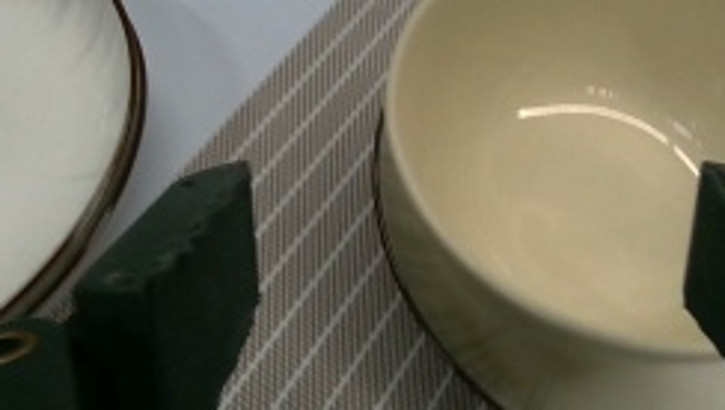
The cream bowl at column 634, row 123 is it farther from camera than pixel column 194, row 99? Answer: No
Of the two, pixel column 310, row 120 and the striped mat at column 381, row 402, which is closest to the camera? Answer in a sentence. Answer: Of the striped mat at column 381, row 402 and pixel column 310, row 120, the one nearer the lens is the striped mat at column 381, row 402.
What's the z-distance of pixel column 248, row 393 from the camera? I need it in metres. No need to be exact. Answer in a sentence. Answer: Pixel column 248, row 393 is at a depth of 0.19 metres.
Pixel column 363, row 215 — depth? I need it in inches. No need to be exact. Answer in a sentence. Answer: The z-distance from the camera to pixel column 363, row 215 is 9 inches.
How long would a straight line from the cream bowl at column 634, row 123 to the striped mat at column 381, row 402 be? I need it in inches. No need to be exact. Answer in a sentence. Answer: The vector from the cream bowl at column 634, row 123 to the striped mat at column 381, row 402 has a length of 5 inches.
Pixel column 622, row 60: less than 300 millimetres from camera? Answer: Yes
